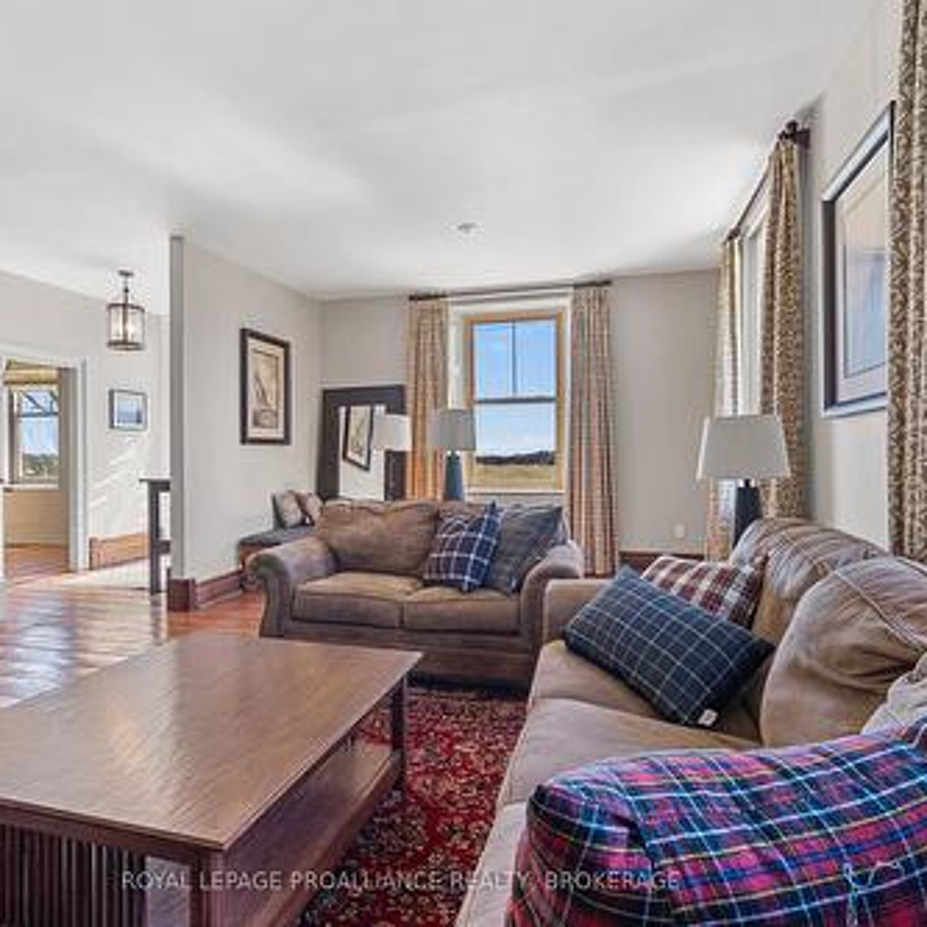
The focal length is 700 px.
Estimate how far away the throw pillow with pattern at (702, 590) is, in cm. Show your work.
Opposite edges: (646, 567), (754, 614)
Real size ≈ 36.3 cm
Size in the image = √((754 - 646)² + (614 - 567)²) = 118 px
Distance from the camera = focal length · real size / size in the image = 700 · 36.3 / 118 = 215.3 cm
